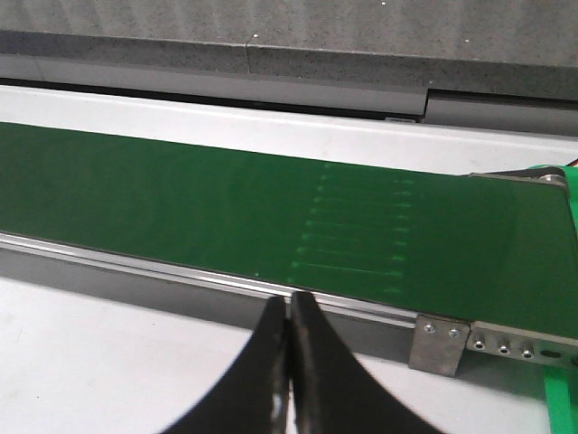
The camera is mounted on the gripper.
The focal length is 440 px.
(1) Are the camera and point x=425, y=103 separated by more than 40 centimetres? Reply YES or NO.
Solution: YES.
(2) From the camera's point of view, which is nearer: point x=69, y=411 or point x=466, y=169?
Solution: Point x=69, y=411.
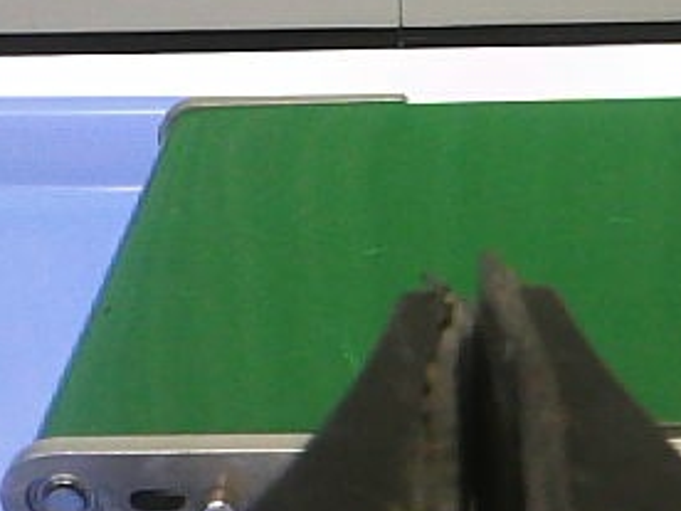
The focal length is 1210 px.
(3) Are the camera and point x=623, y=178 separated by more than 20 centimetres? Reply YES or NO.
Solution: YES.
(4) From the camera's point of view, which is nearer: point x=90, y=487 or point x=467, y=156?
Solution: Point x=90, y=487.
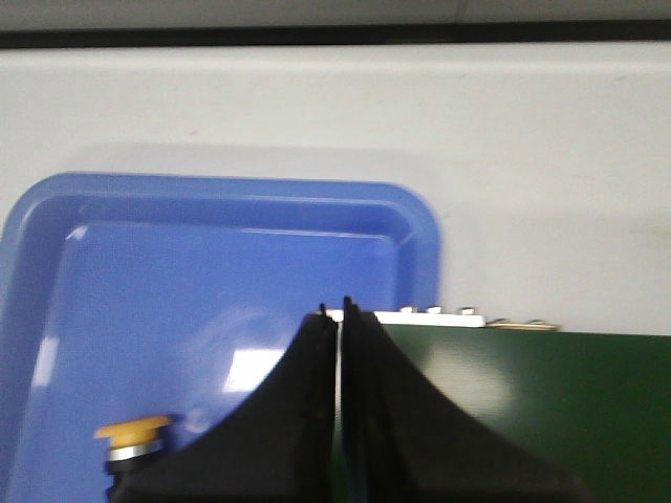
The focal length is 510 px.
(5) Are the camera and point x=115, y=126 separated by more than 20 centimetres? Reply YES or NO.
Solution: YES.
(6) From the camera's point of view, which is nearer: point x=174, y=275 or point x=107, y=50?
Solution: Point x=174, y=275.
